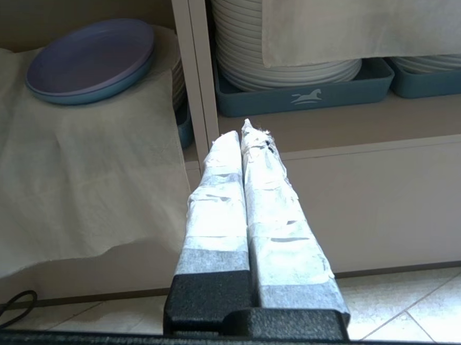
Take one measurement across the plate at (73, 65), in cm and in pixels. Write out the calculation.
Actual size ~ 18.9 cm
Opposite edges: (27, 85), (153, 33)
Apparent size = sqrt((153 - 27)**2 + (85 - 33)**2) = 136 px
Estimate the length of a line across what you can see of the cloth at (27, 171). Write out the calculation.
Actual size ~ 34.5 cm
Opposite edges: (13, 53), (39, 262)
Apparent size = sqrt((39 - 13)**2 + (262 - 53)**2) = 211 px
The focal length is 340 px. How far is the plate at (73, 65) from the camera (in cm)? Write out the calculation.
Depth = focal length * actual size / apparent size = 340 * 18.9 / 136 = 47.2 cm
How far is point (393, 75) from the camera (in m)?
0.470
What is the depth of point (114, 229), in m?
0.488
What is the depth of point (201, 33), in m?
0.334
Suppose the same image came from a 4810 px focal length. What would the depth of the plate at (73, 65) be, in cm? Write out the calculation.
Depth = focal length * actual size / apparent size = 4810 * 18.9 / 136 = 668.4 cm
